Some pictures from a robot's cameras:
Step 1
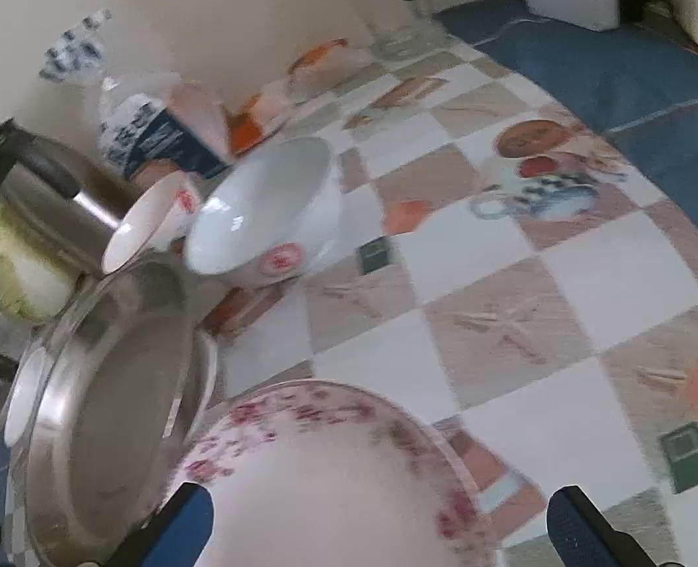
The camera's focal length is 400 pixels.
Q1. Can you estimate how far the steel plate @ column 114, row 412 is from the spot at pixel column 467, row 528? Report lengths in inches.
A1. 10.1 inches

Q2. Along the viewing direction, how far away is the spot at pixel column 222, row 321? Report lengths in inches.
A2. 11.2 inches

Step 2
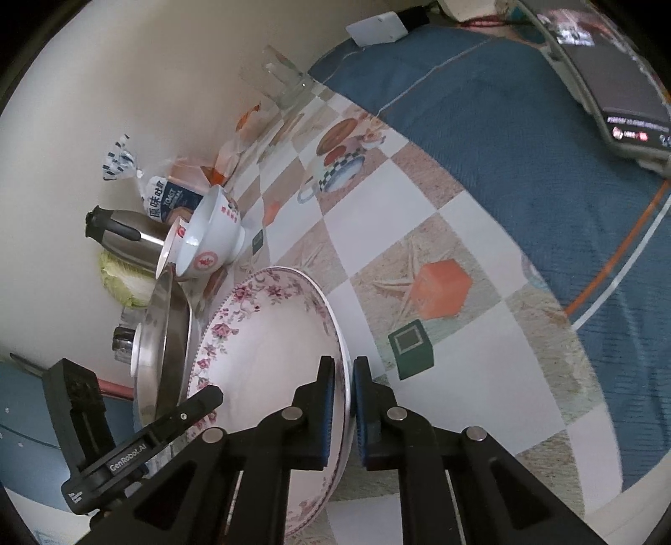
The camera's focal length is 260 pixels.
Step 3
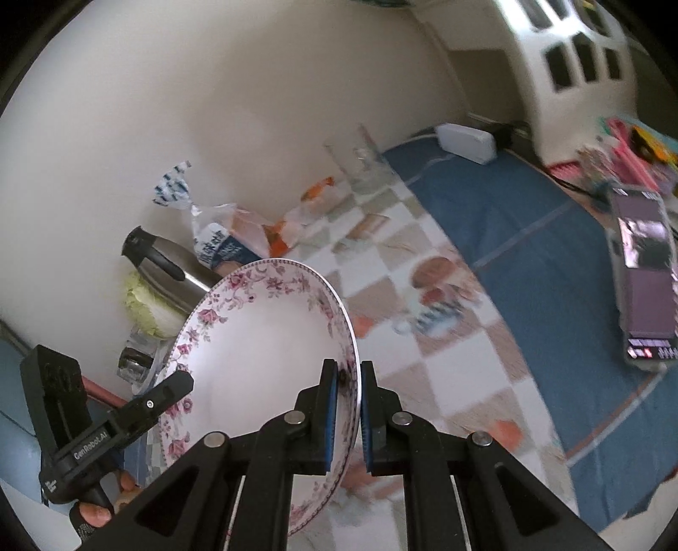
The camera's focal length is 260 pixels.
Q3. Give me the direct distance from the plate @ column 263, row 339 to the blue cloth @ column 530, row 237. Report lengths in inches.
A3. 11.3 inches

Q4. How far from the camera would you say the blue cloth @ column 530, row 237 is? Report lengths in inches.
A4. 9.1 inches

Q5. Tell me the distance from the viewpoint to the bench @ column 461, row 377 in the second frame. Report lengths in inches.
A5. 3.8 inches

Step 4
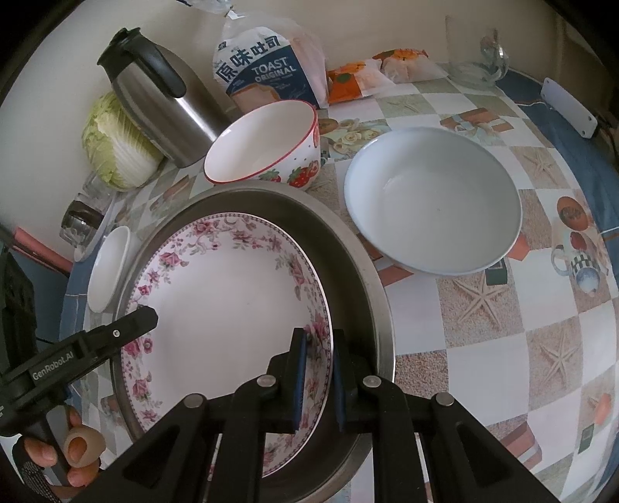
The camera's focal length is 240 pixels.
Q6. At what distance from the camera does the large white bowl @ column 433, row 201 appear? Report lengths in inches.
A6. 5.9 inches

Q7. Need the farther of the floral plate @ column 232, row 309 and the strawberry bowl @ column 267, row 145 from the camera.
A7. The strawberry bowl

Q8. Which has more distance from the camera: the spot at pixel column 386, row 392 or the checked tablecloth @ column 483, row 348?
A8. The checked tablecloth @ column 483, row 348

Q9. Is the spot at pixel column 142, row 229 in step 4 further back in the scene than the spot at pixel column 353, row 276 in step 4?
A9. Yep

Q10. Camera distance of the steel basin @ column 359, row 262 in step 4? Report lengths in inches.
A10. 4.5 inches

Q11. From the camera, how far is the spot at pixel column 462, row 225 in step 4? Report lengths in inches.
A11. 5.4 inches

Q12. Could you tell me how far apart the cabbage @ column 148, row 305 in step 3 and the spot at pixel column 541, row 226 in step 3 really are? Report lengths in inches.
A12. 30.6 inches

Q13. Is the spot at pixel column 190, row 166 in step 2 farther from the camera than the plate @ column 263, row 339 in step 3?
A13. Yep

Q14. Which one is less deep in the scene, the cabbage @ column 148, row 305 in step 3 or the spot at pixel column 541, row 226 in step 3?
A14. The spot at pixel column 541, row 226 in step 3

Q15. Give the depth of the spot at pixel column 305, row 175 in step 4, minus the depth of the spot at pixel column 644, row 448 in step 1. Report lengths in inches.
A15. 3.0 inches

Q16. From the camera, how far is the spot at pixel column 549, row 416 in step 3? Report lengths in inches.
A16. 5.7 inches

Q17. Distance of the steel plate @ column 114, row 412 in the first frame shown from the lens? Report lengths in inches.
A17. 9.9 inches

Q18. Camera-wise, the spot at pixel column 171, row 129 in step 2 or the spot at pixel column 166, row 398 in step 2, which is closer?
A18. The spot at pixel column 166, row 398 in step 2

